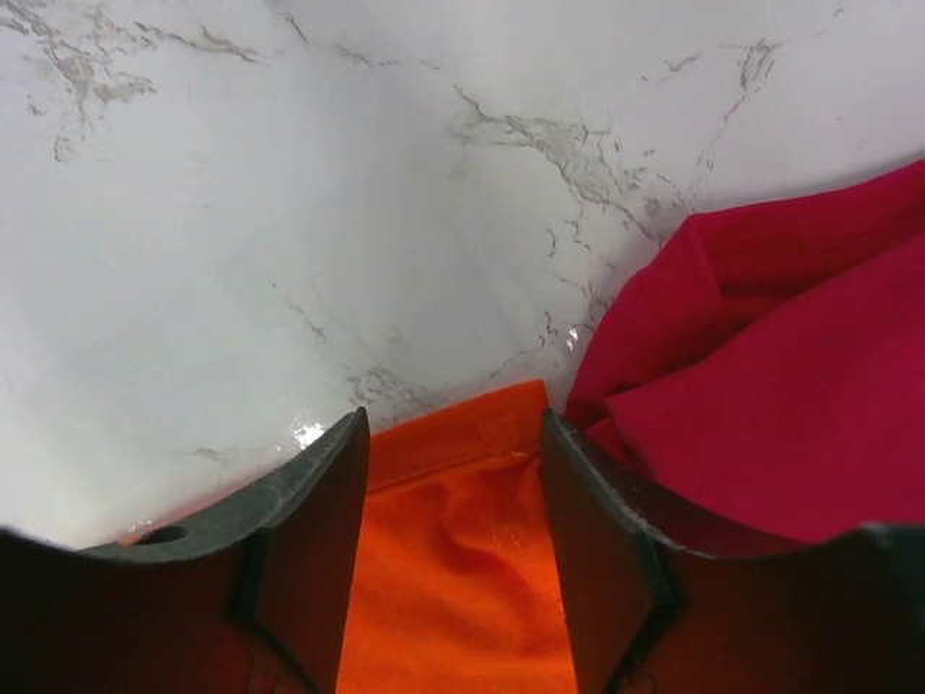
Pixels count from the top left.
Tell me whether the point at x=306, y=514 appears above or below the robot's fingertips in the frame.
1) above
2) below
2) below
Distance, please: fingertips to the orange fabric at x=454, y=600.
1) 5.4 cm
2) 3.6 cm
1) 5.4 cm
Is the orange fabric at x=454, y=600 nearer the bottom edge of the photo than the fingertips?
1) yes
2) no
1) yes
